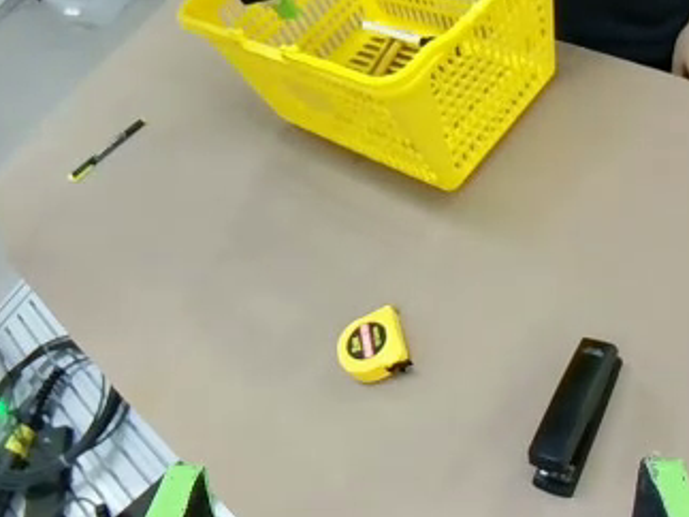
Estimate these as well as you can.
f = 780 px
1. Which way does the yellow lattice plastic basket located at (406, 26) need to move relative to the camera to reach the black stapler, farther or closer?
Closer.
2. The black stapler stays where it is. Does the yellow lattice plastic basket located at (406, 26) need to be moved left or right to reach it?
Right.
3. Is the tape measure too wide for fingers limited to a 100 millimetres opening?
No.
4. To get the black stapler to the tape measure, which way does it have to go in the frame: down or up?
Up.
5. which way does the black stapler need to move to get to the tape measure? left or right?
Left.
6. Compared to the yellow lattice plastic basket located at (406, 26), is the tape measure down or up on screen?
Down.
